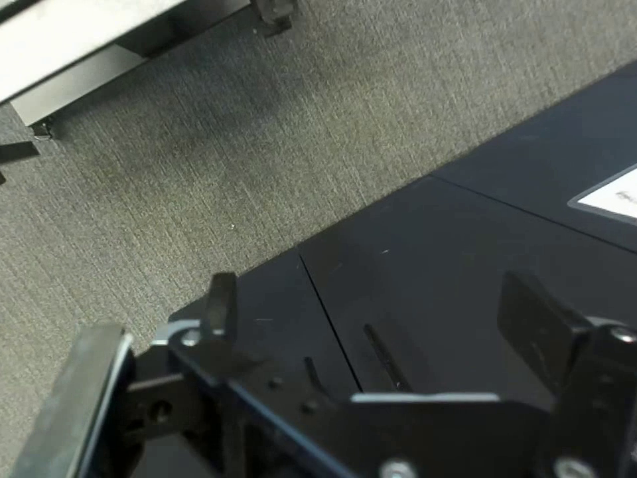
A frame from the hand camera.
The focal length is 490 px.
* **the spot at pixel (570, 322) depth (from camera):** 13 centimetres
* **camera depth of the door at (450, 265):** 69 centimetres
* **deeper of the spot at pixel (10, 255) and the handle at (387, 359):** the spot at pixel (10, 255)
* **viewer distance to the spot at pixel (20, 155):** 47 centimetres
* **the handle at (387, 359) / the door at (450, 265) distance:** 19 centimetres
